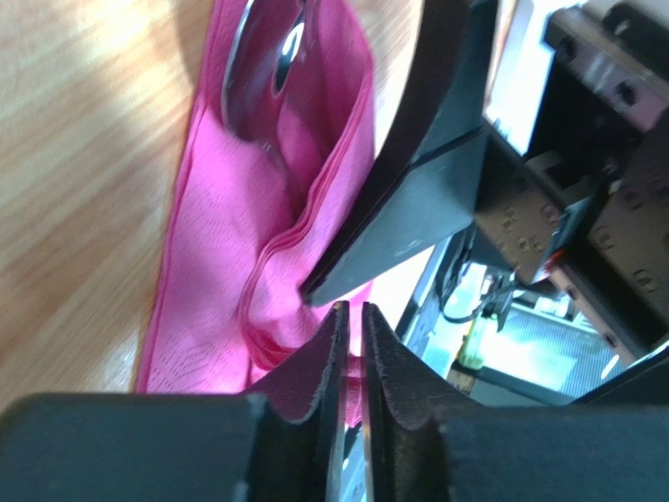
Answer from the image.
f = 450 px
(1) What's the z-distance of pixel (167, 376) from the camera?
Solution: 4.8 inches, roughly.
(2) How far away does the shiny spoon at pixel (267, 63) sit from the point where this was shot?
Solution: The depth is 4.4 inches.
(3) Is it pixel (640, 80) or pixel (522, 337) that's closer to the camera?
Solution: Pretty sure it's pixel (640, 80).
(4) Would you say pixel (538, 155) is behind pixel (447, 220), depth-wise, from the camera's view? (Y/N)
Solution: N.
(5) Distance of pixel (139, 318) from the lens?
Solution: Somewhere near 4.3 inches.
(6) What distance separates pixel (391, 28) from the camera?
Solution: It's about 7.4 inches away.
